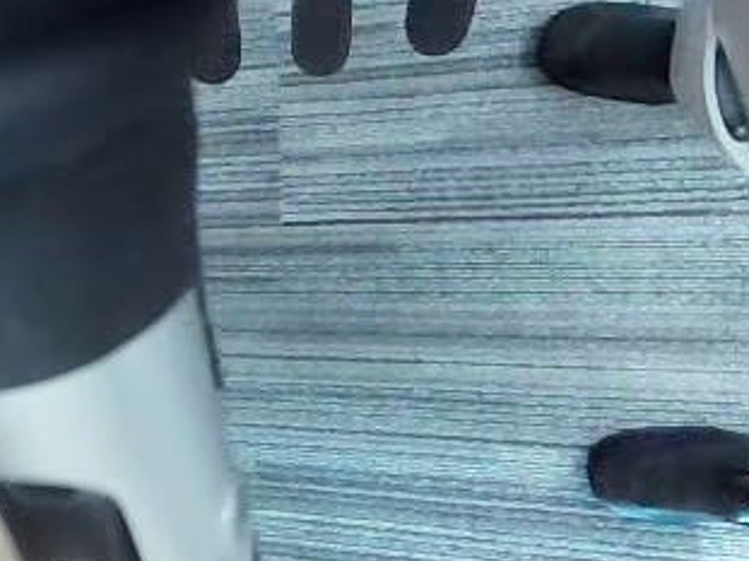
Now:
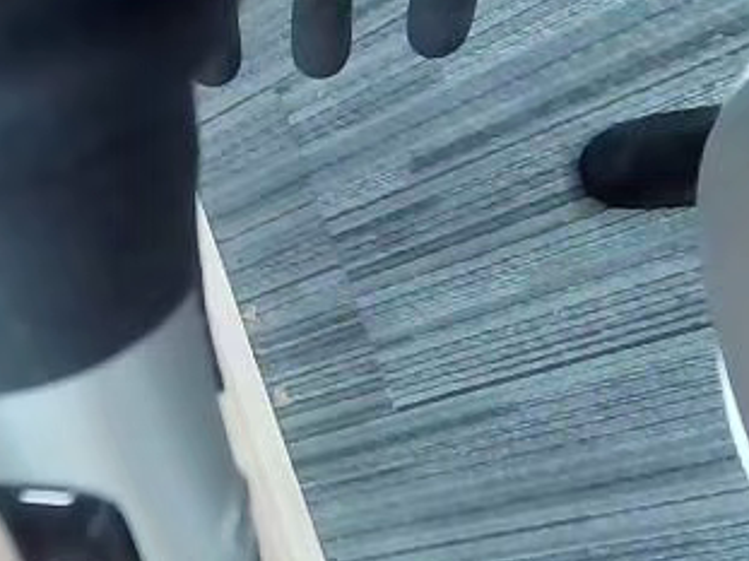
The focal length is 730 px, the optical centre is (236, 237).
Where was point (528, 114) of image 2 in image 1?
out of view
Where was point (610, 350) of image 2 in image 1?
[499, 217]
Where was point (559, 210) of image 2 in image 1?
[504, 72]
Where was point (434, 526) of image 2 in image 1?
[280, 339]
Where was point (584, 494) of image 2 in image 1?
[426, 340]
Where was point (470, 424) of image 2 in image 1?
[347, 254]
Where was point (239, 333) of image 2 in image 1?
hidden
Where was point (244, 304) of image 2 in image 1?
hidden
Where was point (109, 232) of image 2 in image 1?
on the gripper
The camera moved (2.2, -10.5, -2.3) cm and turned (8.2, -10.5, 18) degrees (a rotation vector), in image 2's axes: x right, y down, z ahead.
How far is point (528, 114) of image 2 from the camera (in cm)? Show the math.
In image 1: out of view, so can't triangulate
Depth ≈ 57.5 cm
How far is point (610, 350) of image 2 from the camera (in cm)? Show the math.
In image 1: (499, 217)
Lens distortion: small
Corrected for the turn = (499, 217) rotated by (-8.2, 10.5, -18) degrees = (655, 213)
Parallax in y = 213 - 350 = -137 px
Pixels from centre = 213 - 237 = -24 px
Depth = (focal length × move down - pixels from centre × move ahead) / parallax = (730 × (-10.5) - (-24) × (-2.3)) / (-137) = (-7665 - 55.2) / (-137) = -7720.2 / (-137) = 56.4 cm
